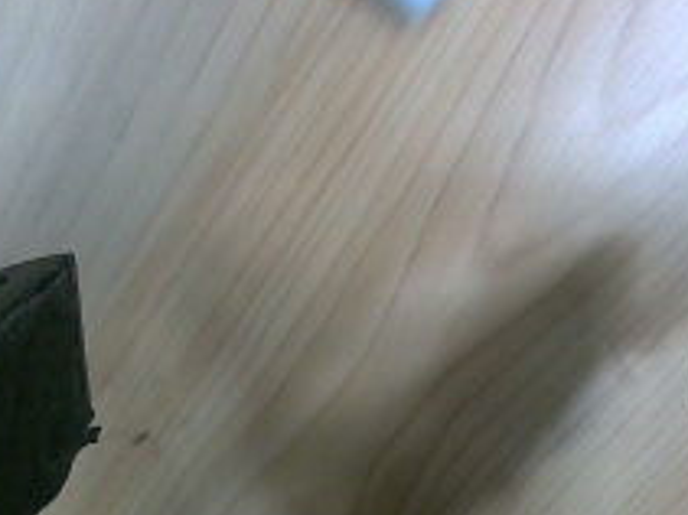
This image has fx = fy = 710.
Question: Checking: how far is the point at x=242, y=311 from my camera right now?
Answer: Roughly 0.119m.

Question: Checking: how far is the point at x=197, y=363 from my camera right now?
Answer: Roughly 0.121m.

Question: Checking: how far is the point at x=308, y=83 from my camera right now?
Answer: Roughly 0.112m.

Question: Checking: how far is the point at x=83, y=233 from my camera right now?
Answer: Roughly 0.117m.

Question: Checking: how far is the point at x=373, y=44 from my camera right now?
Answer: Roughly 0.110m.

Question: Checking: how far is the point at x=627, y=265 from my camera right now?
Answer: Roughly 0.117m.

